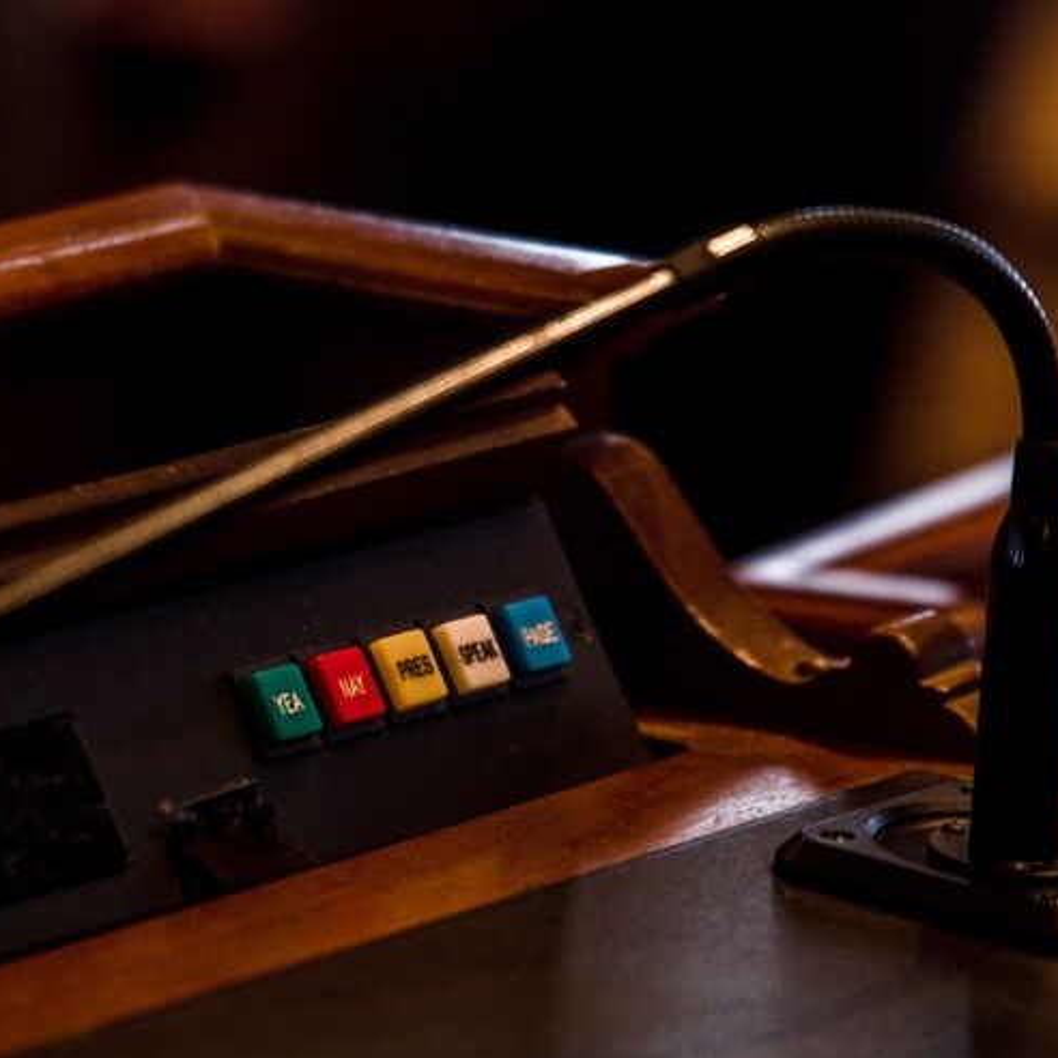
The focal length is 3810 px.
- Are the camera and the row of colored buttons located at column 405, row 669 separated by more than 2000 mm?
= nope
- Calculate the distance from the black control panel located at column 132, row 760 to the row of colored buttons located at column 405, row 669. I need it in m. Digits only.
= 0.085
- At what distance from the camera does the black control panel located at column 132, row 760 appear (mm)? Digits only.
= 923
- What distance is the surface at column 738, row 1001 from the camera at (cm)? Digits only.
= 85.9
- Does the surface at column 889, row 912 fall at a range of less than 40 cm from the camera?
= nope
